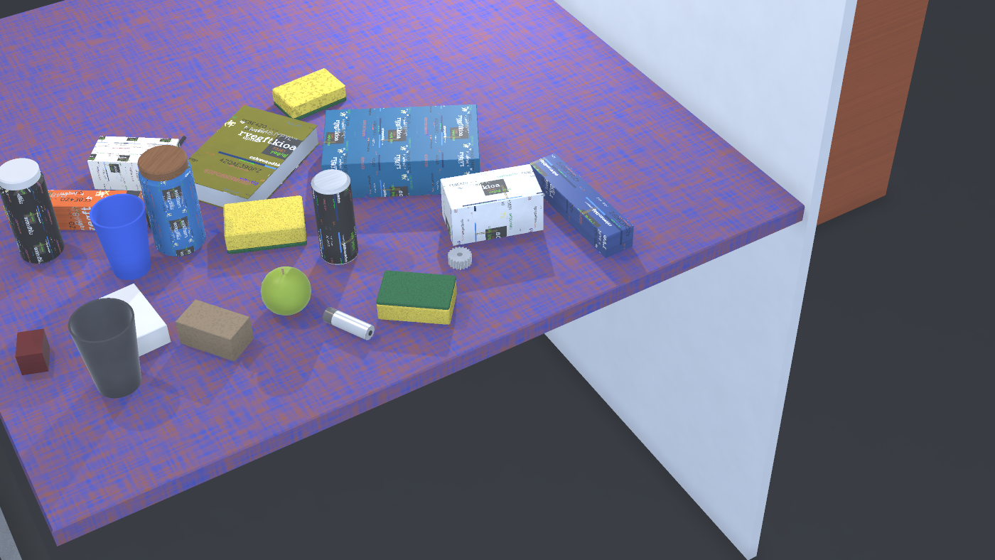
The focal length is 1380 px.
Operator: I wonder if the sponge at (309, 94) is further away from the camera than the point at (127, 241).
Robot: Yes.
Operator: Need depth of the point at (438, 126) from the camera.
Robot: 2.06 metres.
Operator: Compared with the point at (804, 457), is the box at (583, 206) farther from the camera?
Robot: No.
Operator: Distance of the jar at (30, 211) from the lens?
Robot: 1.87 metres.
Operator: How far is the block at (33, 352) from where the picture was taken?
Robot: 1.76 metres.
